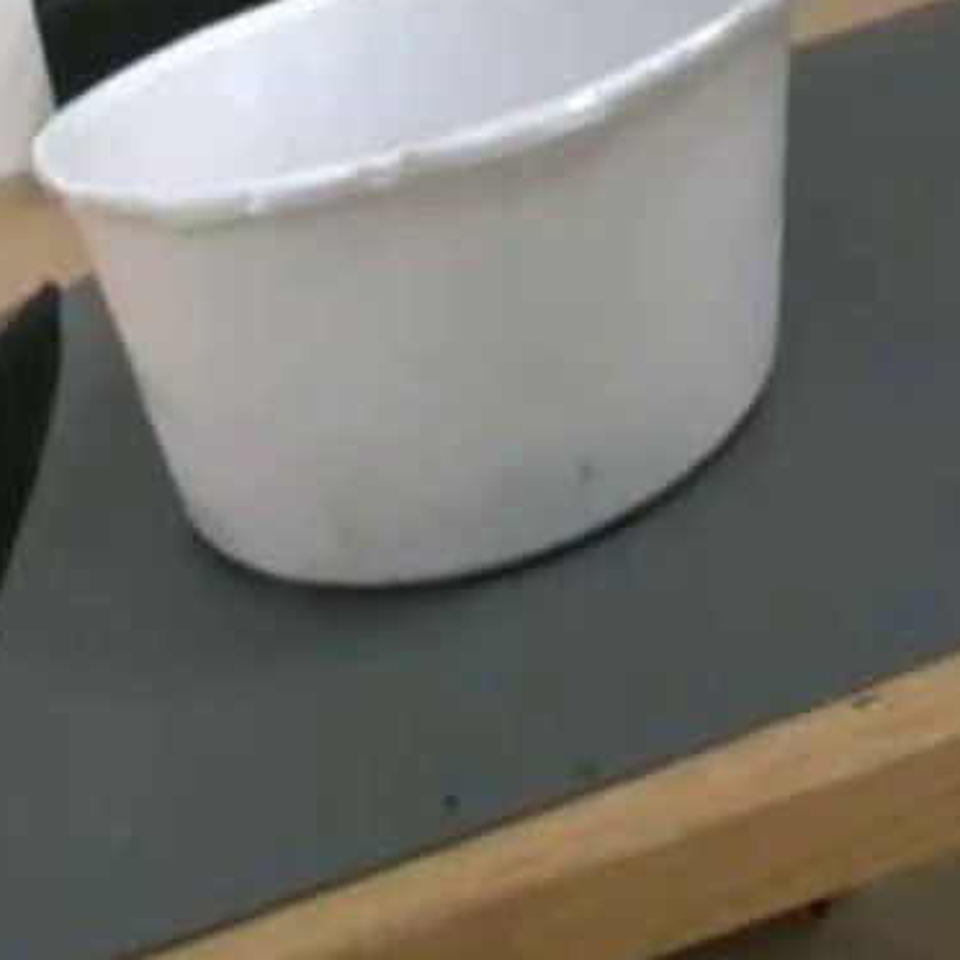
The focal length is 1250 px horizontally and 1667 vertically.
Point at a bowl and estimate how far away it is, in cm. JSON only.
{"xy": [441, 238], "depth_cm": 28.1}
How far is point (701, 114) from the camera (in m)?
0.298
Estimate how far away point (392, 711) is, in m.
0.291
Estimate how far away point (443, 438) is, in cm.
30.4
